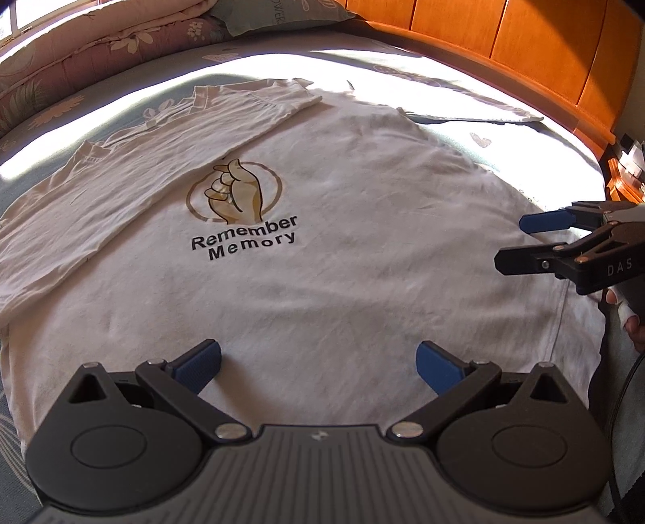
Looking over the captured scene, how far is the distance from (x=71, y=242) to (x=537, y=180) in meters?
0.50

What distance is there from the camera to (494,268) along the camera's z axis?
0.20 metres

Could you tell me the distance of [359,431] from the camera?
0.06 metres

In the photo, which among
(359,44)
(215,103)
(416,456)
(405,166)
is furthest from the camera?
(359,44)

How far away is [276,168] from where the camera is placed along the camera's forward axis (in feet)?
0.80

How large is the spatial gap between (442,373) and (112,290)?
0.19 meters

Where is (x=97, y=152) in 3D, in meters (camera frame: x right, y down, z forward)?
(-0.256, -0.138, 0.257)

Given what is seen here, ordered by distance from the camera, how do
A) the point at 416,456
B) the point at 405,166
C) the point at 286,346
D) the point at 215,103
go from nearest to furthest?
the point at 416,456, the point at 286,346, the point at 405,166, the point at 215,103

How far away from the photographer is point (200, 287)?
6.64 inches

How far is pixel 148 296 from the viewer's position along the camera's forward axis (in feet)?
0.53

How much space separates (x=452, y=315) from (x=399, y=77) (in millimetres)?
494

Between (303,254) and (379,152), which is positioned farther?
(379,152)

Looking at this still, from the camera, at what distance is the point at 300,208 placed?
215 millimetres

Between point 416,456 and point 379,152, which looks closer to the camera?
point 416,456

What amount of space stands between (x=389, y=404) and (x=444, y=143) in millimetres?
301

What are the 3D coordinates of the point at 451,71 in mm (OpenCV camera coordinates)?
(329, -498, 574)

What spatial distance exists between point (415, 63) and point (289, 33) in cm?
40.1

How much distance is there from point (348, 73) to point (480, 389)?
1.760 ft

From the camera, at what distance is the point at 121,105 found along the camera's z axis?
34.8 centimetres

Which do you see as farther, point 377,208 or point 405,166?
point 405,166

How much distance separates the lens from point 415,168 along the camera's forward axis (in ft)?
0.87

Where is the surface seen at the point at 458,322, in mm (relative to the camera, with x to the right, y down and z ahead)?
(85, 31, 168)

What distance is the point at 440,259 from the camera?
7.78 inches
